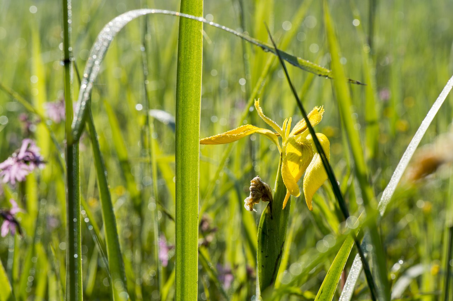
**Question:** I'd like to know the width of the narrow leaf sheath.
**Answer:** Around 0.8 inches.

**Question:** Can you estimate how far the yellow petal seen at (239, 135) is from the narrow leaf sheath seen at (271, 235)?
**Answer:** Around 3.0 inches.

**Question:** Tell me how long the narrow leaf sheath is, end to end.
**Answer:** Around 3.8 inches.

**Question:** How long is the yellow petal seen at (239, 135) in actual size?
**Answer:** Around 2.1 inches.

